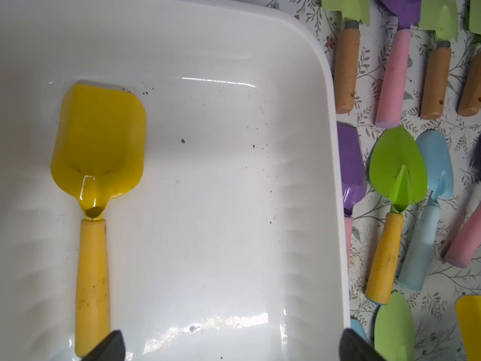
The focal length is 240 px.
Compared with the fingertips, the yellow shovel at pixel <93, 253> sits off to the side by 0.10 m left.
